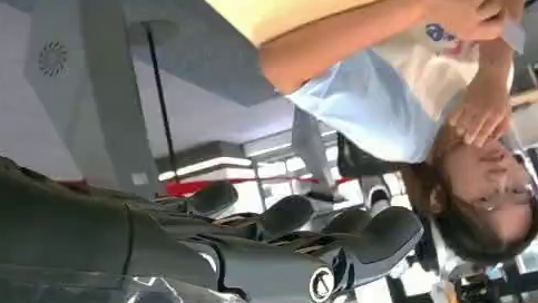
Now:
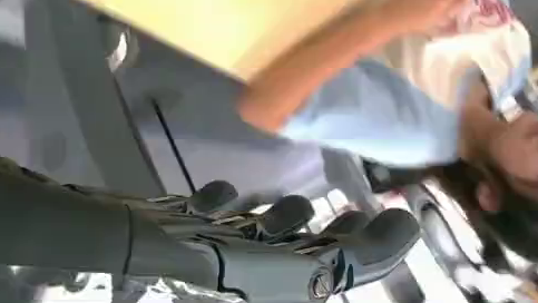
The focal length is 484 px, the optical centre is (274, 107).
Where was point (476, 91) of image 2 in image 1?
[456, 111]
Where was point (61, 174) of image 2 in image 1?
[56, 84]
